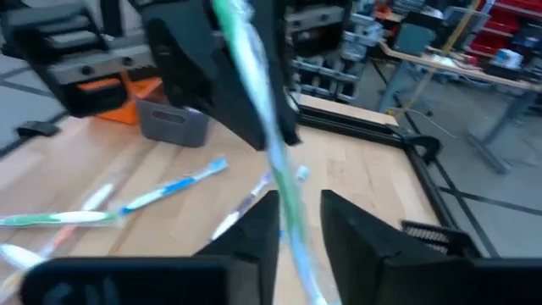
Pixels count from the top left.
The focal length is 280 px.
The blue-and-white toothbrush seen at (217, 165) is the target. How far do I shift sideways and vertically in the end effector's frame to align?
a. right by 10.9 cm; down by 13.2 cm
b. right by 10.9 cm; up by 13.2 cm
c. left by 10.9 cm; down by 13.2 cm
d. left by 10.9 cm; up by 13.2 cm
c. left by 10.9 cm; down by 13.2 cm
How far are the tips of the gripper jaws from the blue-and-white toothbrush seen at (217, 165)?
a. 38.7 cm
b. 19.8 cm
a. 38.7 cm
